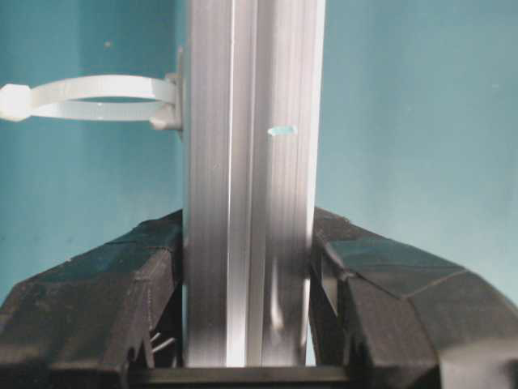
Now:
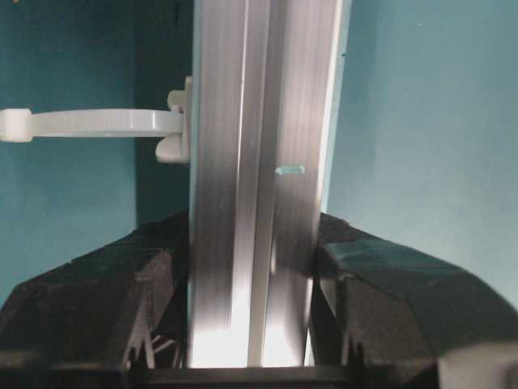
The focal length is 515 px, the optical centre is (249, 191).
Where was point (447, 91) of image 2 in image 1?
[358, 56]
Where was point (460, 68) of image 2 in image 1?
[364, 43]
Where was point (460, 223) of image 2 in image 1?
[371, 133]
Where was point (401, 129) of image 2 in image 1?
[334, 77]
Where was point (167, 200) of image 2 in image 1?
hidden
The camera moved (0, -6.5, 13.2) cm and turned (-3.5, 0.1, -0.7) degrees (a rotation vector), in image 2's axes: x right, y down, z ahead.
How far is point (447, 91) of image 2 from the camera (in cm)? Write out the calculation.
In image 1: (358, 56)
Lens distortion: small
With the camera's turn undone = (358, 56) rotated by (3.5, -0.1, 0.7) degrees = (361, 23)
Parallax in x = 361 - 447 = -86 px
Pixels from centre = 361 - 249 = 112 px
Depth = (focal length × move right - pixels from centre × move ahead) / parallax = (515 × 0 - 112 × 13.2) / (-86) = (0 - 1478.4) / (-86) = -1478.4 / (-86) = 17.2 cm
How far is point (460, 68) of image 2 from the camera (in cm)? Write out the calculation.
In image 1: (364, 43)
Lens distortion: small
With the camera's turn undone = (364, 43) rotated by (3.5, -0.1, 0.7) degrees = (367, 10)
Parallax in x = 367 - 460 = -93 px
Pixels from centre = 367 - 249 = 118 px
Depth = (focal length × move right - pixels from centre × move ahead) / parallax = (515 × 0 - 118 × 13.2) / (-93) = (0 - 1557.6) / (-93) = -1557.6 / (-93) = 16.7 cm
